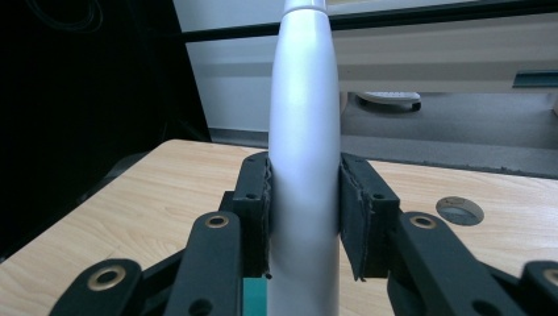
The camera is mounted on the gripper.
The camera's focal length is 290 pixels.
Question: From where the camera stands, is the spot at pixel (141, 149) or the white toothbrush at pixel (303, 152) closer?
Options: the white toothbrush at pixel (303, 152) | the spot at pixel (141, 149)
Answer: the white toothbrush at pixel (303, 152)

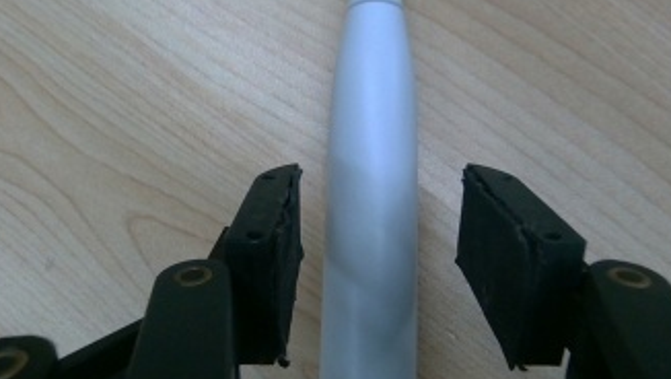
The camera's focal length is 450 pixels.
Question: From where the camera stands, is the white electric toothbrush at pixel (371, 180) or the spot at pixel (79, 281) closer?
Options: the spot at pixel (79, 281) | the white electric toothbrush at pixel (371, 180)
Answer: the white electric toothbrush at pixel (371, 180)

